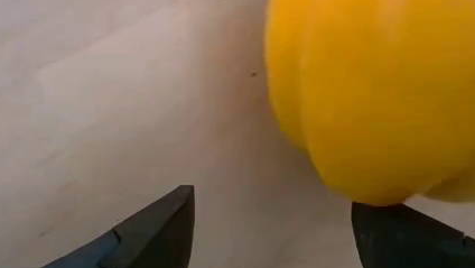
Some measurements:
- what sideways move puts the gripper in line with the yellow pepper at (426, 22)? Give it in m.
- Right 0.025 metres
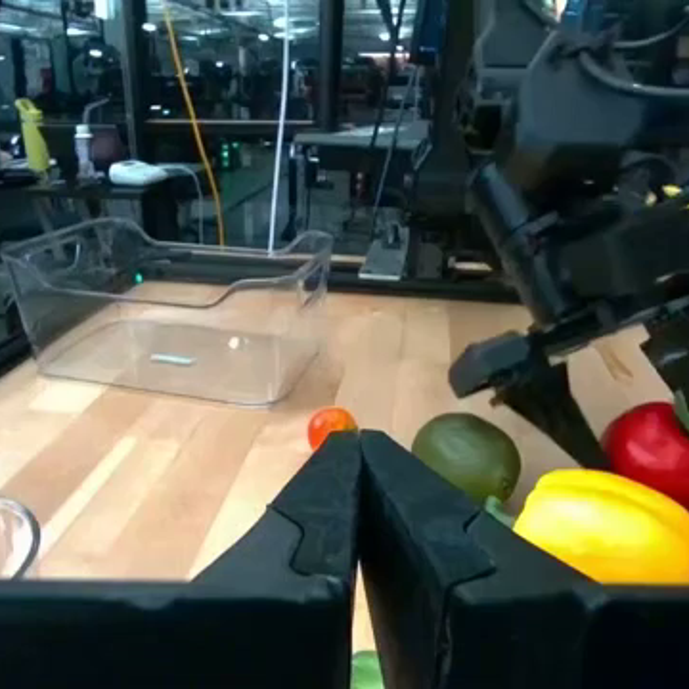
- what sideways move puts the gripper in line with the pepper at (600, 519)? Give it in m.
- Right 0.116 metres
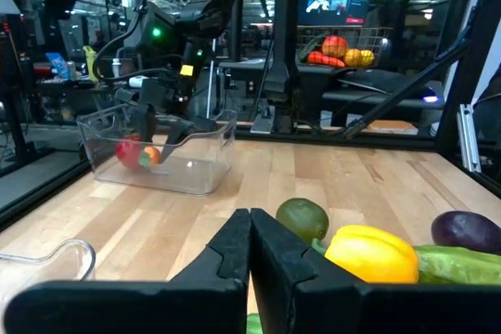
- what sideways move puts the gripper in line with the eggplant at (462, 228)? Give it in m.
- Right 0.252 metres
